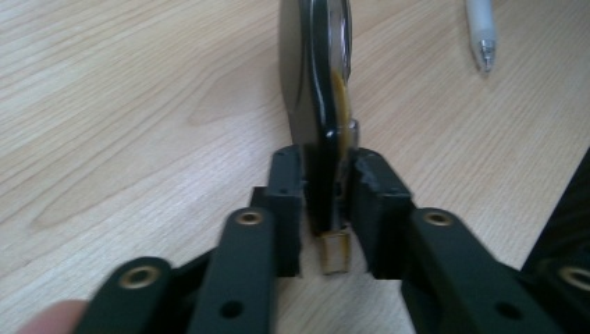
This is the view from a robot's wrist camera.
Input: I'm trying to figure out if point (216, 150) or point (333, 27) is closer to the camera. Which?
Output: point (333, 27)
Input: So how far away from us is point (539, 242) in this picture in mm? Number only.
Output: 122
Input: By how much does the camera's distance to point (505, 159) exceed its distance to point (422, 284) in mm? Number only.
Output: 68
